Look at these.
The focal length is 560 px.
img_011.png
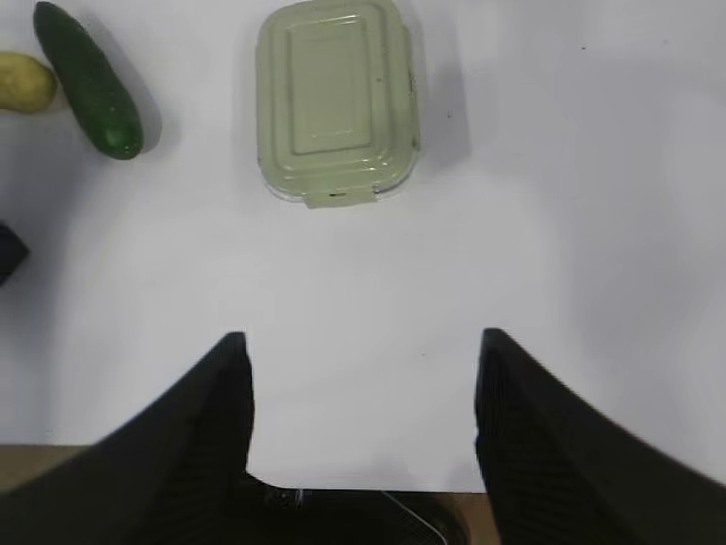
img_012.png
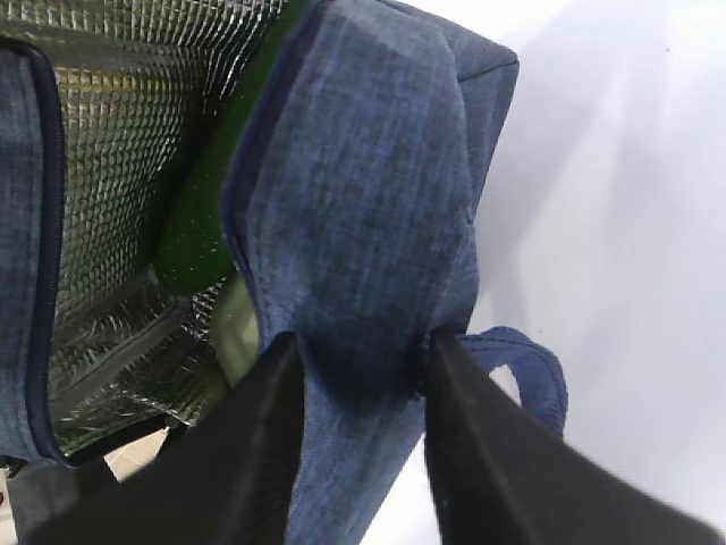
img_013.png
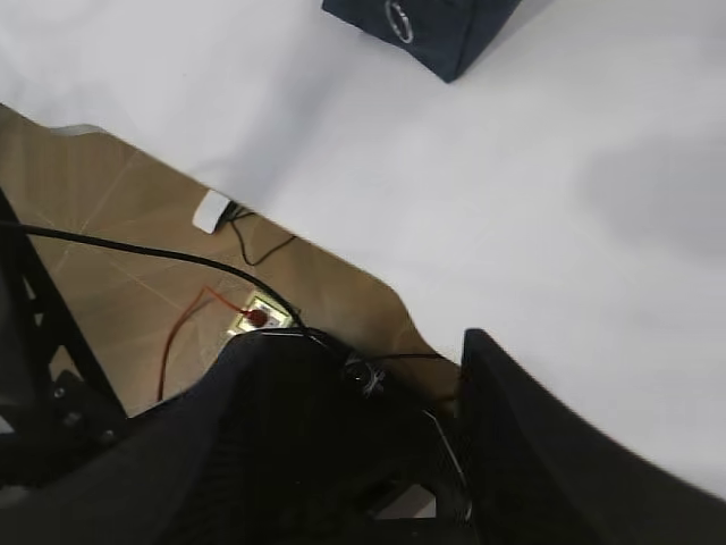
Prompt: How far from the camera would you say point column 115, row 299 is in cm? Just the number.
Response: 132.5

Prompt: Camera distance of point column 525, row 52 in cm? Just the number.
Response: 42.1

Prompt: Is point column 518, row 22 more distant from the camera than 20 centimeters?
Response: yes

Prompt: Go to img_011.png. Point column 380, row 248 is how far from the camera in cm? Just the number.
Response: 39.0

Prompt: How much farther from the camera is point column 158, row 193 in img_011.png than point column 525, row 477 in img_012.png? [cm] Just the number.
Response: 36.2

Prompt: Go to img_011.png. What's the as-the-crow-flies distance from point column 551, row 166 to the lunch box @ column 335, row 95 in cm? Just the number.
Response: 15.6

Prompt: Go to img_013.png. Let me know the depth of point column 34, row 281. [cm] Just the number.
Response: 52.3

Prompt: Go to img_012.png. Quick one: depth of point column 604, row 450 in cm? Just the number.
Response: 24.2

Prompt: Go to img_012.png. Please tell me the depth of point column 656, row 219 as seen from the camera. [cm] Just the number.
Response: 24.6

